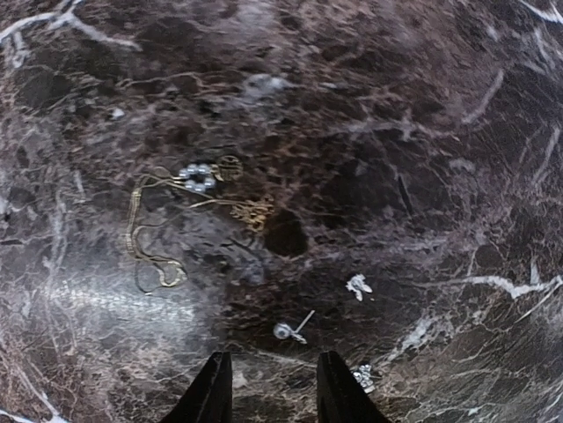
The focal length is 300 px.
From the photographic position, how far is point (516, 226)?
116mm

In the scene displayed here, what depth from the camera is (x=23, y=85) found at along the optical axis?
9.4cm

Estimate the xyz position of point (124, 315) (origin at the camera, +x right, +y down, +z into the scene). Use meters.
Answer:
(-0.062, 0.043, 0.111)

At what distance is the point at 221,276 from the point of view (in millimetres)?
110

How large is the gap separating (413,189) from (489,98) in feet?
0.20

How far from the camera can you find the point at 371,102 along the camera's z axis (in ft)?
0.34

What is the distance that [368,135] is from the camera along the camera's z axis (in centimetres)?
10.6

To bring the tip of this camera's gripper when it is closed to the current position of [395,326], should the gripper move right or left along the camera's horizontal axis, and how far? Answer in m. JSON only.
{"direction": "right", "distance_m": 0.053}

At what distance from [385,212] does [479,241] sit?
0.05 m

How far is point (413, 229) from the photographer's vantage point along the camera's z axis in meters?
0.11

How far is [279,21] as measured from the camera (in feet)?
0.32

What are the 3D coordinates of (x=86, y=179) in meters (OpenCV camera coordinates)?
(-0.073, -0.013, 0.102)

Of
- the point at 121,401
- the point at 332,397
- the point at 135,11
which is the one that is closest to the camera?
the point at 332,397

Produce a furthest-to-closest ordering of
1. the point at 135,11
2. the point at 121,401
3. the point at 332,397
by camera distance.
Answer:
the point at 121,401 → the point at 135,11 → the point at 332,397

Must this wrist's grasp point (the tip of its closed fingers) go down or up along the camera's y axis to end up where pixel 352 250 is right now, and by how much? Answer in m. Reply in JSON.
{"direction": "up", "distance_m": 0.037}

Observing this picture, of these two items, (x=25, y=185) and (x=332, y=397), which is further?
(x=25, y=185)

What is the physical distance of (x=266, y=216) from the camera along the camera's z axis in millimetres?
108

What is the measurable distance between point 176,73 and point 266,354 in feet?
0.38

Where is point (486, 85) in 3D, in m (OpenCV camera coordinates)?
(0.097, -0.057, 0.105)

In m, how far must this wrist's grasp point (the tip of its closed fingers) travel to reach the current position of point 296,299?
0.03

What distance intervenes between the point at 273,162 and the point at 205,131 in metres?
0.03

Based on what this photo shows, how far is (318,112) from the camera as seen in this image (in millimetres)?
104

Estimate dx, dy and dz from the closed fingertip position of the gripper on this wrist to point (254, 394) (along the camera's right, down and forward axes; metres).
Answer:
(-0.009, 0.030, 0.026)

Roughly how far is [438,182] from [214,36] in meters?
0.10

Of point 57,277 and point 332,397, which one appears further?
point 57,277

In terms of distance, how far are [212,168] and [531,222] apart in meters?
0.16
